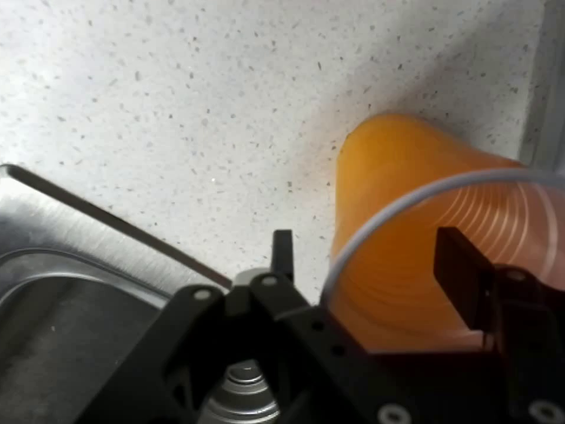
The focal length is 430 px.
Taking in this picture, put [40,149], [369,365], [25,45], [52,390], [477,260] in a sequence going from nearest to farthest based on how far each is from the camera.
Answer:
[369,365] < [477,260] < [25,45] < [40,149] < [52,390]

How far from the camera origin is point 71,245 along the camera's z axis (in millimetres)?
248

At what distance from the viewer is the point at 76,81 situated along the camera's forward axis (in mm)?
201

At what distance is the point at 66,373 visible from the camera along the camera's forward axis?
0.483m

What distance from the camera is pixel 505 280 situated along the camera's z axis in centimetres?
11.6

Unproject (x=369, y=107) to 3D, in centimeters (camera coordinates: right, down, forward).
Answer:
(4.4, -5.3, 21.6)

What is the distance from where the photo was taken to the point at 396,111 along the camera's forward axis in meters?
0.218

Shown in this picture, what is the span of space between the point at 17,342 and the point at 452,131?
46.2cm

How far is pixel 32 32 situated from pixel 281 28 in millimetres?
109

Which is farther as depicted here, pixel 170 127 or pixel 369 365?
pixel 170 127

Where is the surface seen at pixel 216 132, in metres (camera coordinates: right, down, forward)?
(-0.033, -0.040, 0.218)

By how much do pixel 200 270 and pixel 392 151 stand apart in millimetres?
146

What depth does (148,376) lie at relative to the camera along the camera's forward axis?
0.086 metres

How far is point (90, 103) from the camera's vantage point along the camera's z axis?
206mm

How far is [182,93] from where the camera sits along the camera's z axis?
0.207 m

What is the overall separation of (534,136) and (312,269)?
0.467 ft

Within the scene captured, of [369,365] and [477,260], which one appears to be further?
[477,260]

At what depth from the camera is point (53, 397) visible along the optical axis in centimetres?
50.1

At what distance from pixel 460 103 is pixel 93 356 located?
44.7 cm

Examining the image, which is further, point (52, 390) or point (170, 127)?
point (52, 390)

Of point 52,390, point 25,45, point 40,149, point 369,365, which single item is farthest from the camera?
point 52,390

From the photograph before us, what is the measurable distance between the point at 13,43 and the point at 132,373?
17.4cm

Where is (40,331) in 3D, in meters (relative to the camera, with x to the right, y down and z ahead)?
(-0.249, 0.123, 0.447)
